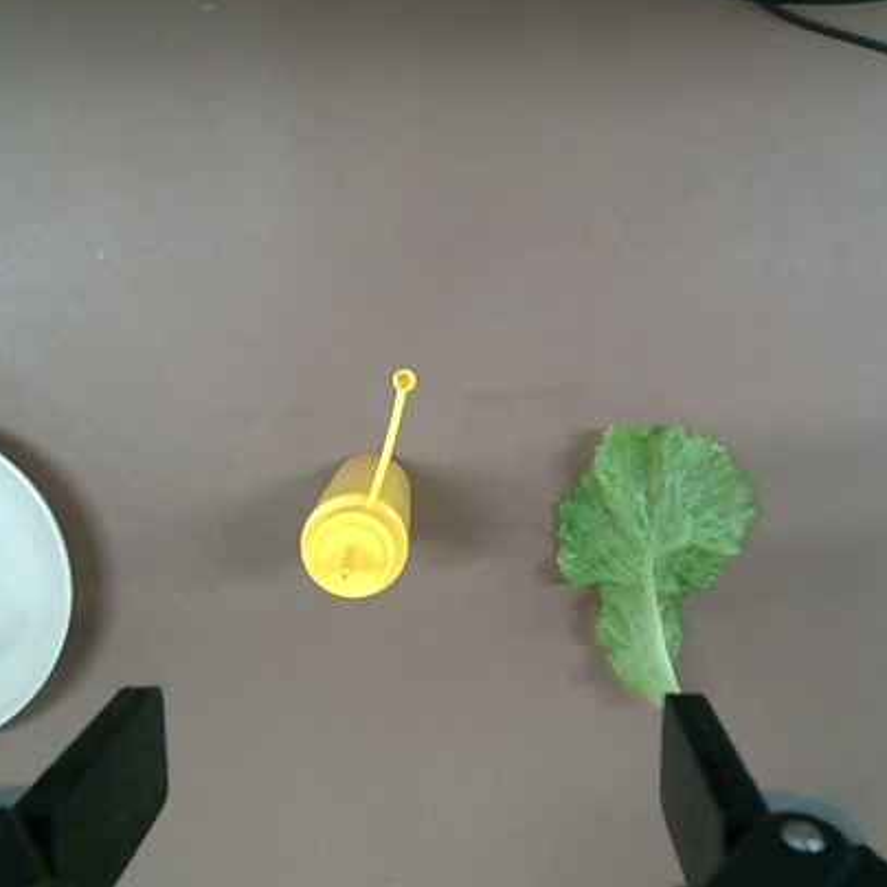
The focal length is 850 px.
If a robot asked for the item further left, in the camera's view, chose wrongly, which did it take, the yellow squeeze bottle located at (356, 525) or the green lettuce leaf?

the green lettuce leaf

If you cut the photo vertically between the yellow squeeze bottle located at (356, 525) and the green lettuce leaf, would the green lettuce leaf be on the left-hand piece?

no

